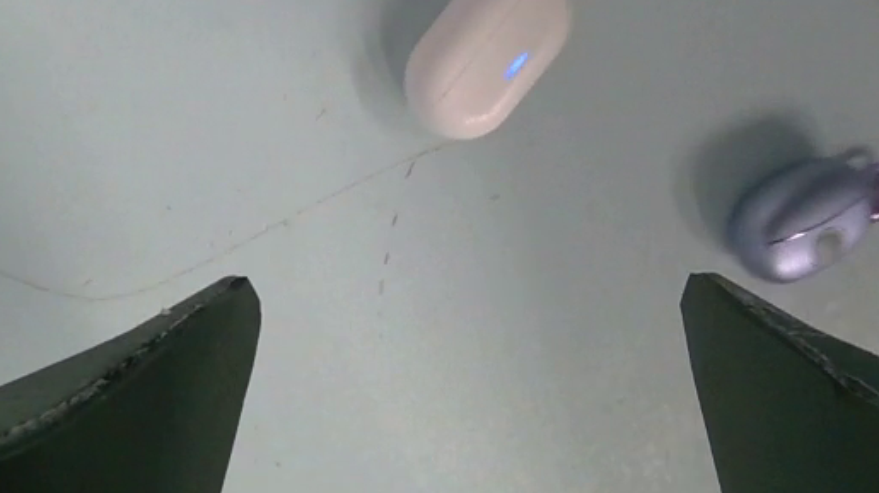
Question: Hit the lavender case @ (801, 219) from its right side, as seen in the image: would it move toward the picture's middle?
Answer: Yes

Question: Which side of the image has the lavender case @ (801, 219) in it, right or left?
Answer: Right

